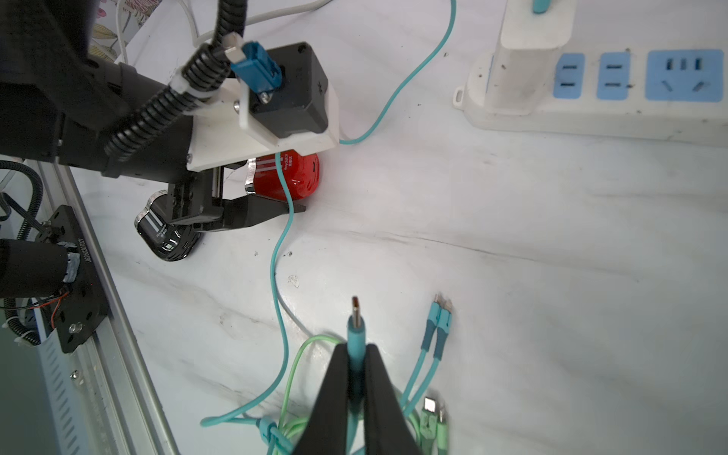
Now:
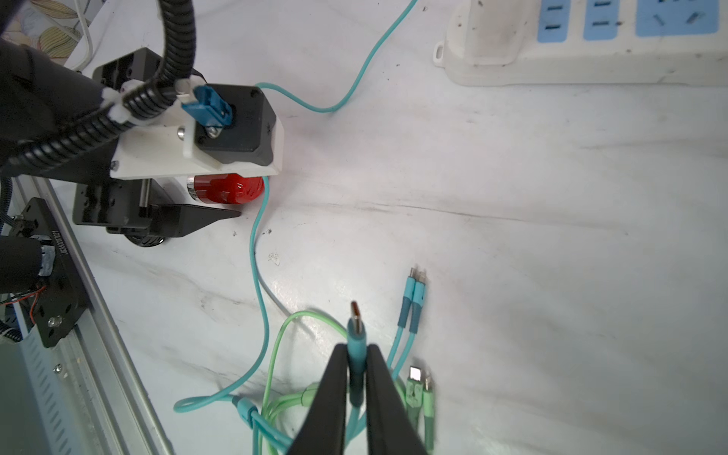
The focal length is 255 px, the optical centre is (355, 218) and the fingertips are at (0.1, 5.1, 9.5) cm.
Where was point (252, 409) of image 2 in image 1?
[271, 425]
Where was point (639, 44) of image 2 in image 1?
[648, 106]
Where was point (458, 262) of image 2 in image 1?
[474, 297]
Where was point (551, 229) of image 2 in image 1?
[564, 270]
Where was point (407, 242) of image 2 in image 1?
[424, 273]
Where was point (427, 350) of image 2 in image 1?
[442, 382]
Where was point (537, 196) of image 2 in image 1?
[550, 238]
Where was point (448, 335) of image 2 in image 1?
[463, 369]
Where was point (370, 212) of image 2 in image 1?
[389, 242]
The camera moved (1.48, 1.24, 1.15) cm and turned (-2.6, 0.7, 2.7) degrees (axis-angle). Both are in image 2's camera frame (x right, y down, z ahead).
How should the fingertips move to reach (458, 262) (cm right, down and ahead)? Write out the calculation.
Same point in image 1: (474, 297)
Lens distortion: small, but non-square pixels can throw off triangulation
Depth ~ 17.9 cm
Right of the camera ~ 7.3 cm
Down from the camera ~ 2.9 cm
From the fingertips = (right, down, depth) - fingertips = (7.3, 2.9, 17.9) - (0.1, 5.1, 9.5) = (7.2, -2.2, 8.4) cm
Is that point where the fingertips would close? no
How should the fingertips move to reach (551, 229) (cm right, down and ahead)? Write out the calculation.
Same point in image 1: (564, 270)
Lens distortion: small, but non-square pixels can throw off triangulation
Depth ~ 16.5 cm
Right of the camera = (x - centre x) * depth / focal length = (551 - 355) * 16.5 / 255 = 12.7 cm
Down from the camera = (y - centre y) * depth / focal length = (229 - 218) * 16.5 / 255 = 0.7 cm
From the fingertips = (right, down, depth) - fingertips = (12.7, 0.7, 16.5) - (0.1, 5.1, 9.5) = (12.6, -4.4, 7.0) cm
Is that point where the fingertips would close? no
